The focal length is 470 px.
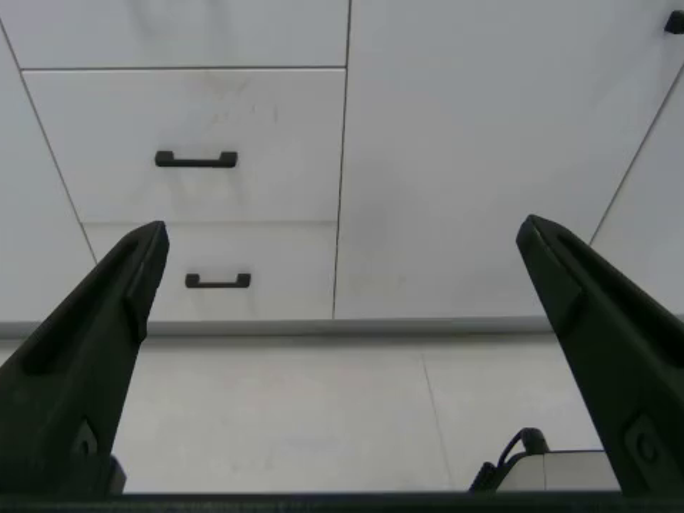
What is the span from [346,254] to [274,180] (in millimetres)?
167

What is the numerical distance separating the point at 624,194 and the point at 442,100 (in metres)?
0.318

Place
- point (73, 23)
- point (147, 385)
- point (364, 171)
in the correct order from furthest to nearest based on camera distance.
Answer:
point (147, 385), point (364, 171), point (73, 23)

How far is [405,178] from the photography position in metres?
0.635

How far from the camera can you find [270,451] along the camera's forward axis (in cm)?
72.9

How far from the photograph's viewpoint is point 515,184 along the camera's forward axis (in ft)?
2.151

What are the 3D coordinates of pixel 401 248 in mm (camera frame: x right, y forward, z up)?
(88, 712, 11)

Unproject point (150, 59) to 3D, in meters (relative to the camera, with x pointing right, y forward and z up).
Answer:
(-0.215, 0.512, 0.221)

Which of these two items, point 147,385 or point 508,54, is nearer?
point 508,54

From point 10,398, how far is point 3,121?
0.626 metres

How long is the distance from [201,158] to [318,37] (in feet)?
0.681

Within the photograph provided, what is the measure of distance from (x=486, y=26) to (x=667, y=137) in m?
0.302

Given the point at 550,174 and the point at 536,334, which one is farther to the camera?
the point at 536,334

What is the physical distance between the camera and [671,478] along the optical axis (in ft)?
0.264

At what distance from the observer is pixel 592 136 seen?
61.8 centimetres

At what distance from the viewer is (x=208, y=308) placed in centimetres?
76.1

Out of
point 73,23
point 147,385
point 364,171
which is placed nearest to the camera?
point 73,23

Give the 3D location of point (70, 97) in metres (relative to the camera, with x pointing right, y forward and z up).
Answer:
(-0.321, 0.533, 0.188)

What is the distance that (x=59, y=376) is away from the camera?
77 mm

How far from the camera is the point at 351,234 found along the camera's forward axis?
0.688m

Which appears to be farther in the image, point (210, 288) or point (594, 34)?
point (210, 288)

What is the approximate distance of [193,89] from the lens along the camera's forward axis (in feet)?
1.756

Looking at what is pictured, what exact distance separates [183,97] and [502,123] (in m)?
0.391
